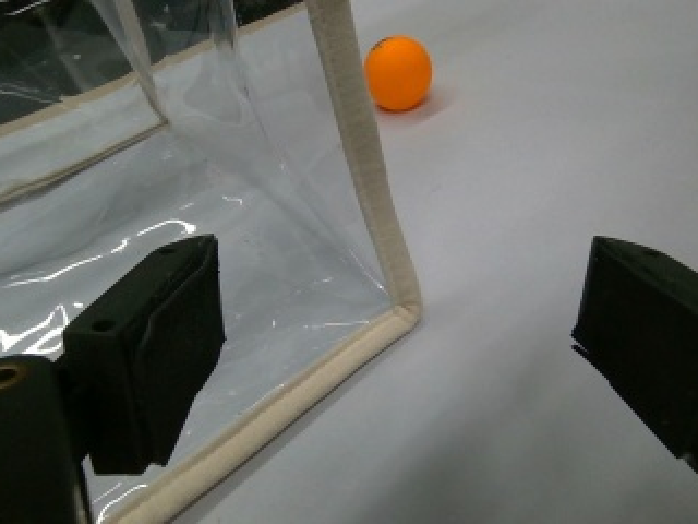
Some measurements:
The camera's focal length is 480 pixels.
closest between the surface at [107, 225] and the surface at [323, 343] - the surface at [323, 343]
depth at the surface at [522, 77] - 11in
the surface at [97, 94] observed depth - 18in
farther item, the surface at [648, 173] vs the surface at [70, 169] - the surface at [70, 169]
